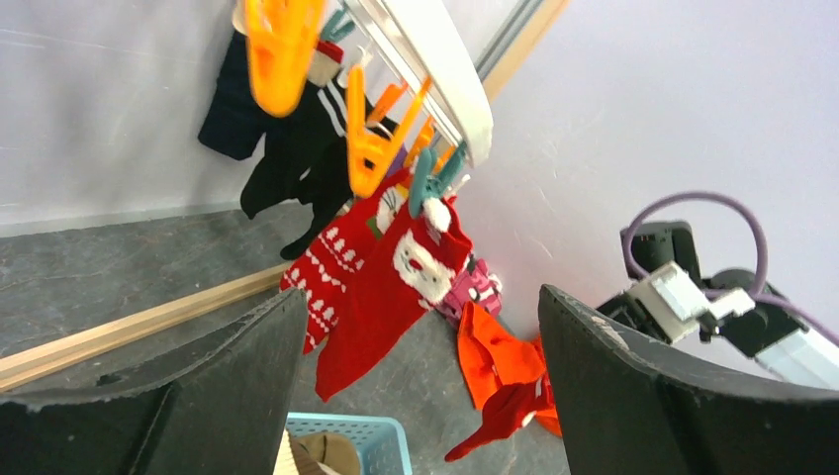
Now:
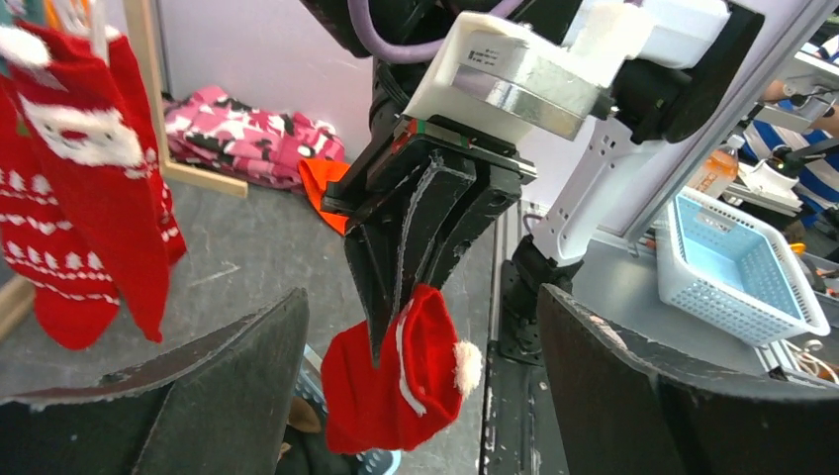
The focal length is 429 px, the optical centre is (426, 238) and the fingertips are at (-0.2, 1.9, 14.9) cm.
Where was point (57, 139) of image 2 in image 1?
[404, 260]
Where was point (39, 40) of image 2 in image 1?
[447, 216]
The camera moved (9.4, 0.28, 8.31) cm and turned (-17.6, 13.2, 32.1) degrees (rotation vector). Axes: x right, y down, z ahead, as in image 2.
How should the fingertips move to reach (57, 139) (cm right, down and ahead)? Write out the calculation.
Same point in image 1: (404, 260)
Lens distortion: small
Without the rotation = (404, 260) rotated by (17.6, -13.2, -32.1) degrees = (283, 168)
Disparity in x = 283 − 57 = 226 px
Pixels from centre = 283 − 426 = -143 px
Depth = (focal length × move right − pixels from centre × move ahead) ÷ disparity = (429 × 9.4 − (-143) × 8.31) ÷ 226 = (4032.6 − (-1188.33)) ÷ 226 = 5220.93 ÷ 226 = 23.1 cm
Right of the camera ≈ -20.1 cm
Down from the camera ≈ -5.4 cm
Offset = (right, down, depth) − fingertips = (-20.1, -5.4, 23.1) − (-0.2, 1.9, 14.9) = (-19.9, -7.3, 8.2) cm
If I closed now, would that point be between the fingertips? no
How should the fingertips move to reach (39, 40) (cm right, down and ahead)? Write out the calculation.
Same point in image 1: (447, 216)
Lens distortion: small
Without the rotation = (447, 216) rotated by (17.6, -13.2, -32.1) degrees = (295, 102)
Disparity in x = 295 − 39 = 256 px
Pixels from centre = 295 − 426 = -131 px
Depth = (focal length × move right − pixels from centre × move ahead) ÷ disparity = (429 × 9.4 − (-131) × 8.31) ÷ 256 = (4032.6 − (-1088.61)) ÷ 256 = 5121.21 ÷ 256 = 20.0 cm
Right of the camera ≈ -18.2 cm
Down from the camera ≈ -9.4 cm
Offset = (right, down, depth) − fingertips = (-18.2, -9.4, 20.0) − (-0.2, 1.9, 14.9) = (-18.0, -11.3, 5.1) cm
If I closed now, would that point be between the fingertips? no
